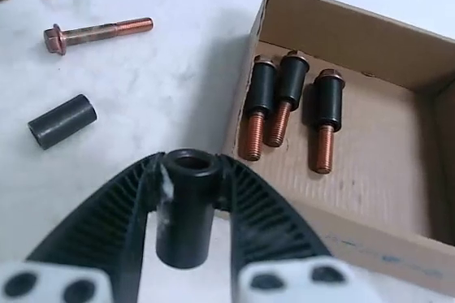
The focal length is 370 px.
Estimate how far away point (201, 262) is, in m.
0.130
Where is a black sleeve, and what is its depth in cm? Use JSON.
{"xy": [185, 218], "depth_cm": 11.8}
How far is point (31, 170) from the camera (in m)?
0.196
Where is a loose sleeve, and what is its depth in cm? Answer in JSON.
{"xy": [62, 121], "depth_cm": 19.7}
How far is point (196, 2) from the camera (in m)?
0.292
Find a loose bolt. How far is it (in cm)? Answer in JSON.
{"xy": [98, 32], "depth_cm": 24.4}
